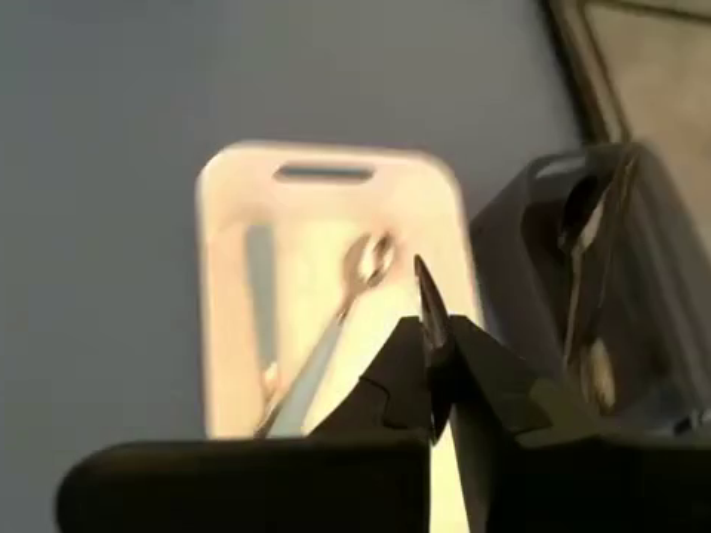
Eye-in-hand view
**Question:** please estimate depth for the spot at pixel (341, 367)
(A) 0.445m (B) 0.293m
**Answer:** B

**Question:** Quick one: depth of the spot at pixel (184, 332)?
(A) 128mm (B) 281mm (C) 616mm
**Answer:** B

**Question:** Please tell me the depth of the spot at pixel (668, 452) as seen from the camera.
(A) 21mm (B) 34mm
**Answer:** B

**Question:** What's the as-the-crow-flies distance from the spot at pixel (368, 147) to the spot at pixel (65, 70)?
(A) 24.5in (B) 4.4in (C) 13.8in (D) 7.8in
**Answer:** D

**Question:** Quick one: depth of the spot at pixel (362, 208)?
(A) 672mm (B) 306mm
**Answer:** B

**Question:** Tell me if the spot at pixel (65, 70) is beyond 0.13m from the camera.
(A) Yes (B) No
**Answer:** A

